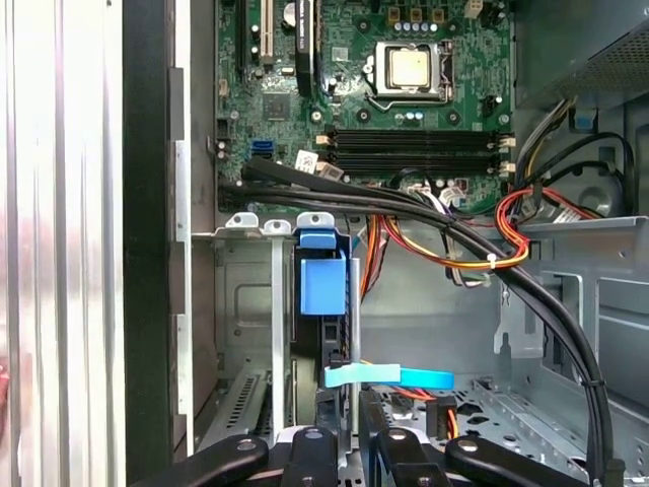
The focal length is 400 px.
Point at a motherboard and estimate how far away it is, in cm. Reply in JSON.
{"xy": [348, 90], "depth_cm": 32.8}
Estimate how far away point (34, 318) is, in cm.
33.5
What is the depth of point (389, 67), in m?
0.325
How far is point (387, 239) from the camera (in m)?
0.345
